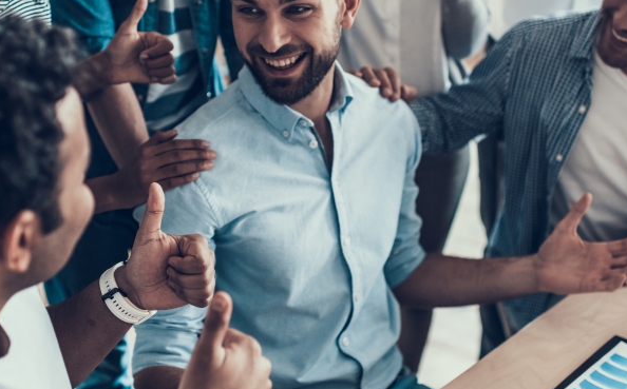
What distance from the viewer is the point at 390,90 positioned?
64.4 inches

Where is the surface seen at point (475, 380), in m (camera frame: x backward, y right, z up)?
(-1.30, 0.25, -0.29)

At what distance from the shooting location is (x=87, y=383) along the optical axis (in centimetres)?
187

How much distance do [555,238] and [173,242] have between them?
0.72 meters

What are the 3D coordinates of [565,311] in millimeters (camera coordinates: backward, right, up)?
(-1499, 453, -211)

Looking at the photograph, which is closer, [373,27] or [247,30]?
[247,30]

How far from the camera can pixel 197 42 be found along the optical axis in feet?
5.75

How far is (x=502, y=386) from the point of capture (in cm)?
129

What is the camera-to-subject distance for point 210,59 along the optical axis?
1769 mm

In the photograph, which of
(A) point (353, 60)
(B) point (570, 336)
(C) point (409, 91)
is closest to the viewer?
(B) point (570, 336)

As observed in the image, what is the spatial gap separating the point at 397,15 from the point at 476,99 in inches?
11.5

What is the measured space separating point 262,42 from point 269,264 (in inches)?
15.3

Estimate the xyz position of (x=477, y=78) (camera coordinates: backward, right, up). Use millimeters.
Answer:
(-1902, 381, 271)

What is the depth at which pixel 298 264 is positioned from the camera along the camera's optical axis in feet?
4.61

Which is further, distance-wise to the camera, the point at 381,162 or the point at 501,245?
the point at 501,245

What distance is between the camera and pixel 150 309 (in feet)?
3.78

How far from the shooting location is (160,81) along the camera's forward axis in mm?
1461

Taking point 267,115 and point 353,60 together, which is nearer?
point 267,115

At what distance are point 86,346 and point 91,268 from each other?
0.65 meters

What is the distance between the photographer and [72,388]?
108cm

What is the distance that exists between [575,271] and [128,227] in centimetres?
92

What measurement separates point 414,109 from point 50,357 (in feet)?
3.59

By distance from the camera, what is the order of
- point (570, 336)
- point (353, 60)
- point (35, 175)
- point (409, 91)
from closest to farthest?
point (35, 175) < point (570, 336) < point (409, 91) < point (353, 60)
